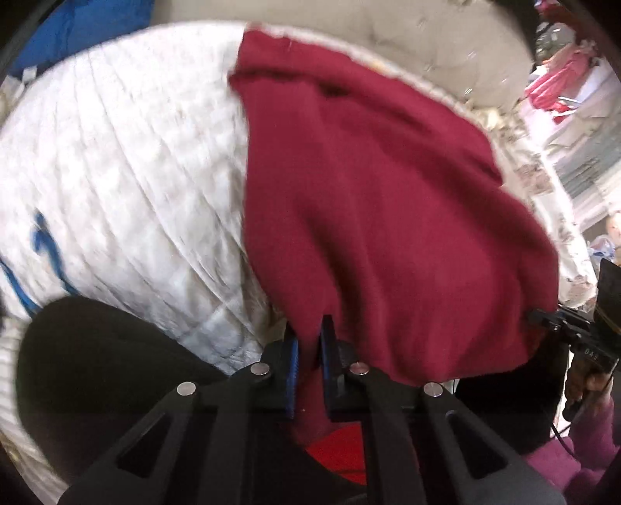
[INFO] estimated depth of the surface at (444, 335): 15.3 cm
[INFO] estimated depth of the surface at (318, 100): 19.3 cm
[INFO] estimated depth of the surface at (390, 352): 14.4 cm
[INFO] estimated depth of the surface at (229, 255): 14.7 cm
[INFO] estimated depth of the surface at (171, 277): 13.1 cm
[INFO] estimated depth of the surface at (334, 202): 14.3 cm
